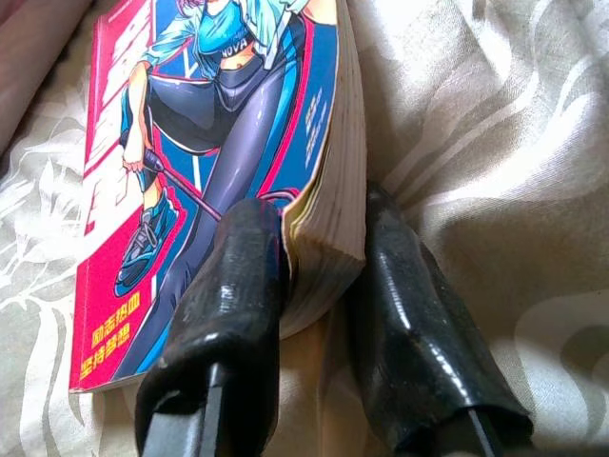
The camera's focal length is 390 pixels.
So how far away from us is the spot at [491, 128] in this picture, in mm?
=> It's 88 millimeters away.
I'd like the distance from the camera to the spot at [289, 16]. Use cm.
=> Somewhere near 12.0 centimeters.
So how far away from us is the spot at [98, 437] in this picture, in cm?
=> 13.8 centimeters, roughly.
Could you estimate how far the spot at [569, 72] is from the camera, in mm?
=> Estimated at 81 millimeters.
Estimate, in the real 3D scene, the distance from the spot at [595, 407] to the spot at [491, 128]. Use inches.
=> It comes to 2.3 inches.
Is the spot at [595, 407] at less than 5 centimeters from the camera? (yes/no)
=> no
